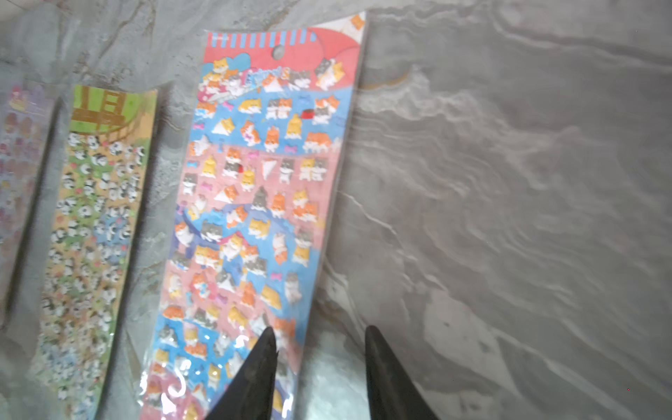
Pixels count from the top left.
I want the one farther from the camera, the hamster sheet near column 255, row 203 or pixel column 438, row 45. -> hamster sheet near column 255, row 203
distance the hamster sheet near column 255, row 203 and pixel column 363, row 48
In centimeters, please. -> 8.7
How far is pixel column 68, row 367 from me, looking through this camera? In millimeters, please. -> 175
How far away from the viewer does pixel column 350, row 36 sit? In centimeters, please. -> 11.1
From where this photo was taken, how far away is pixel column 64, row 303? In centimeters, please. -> 18.3
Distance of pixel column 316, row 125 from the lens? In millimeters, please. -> 114
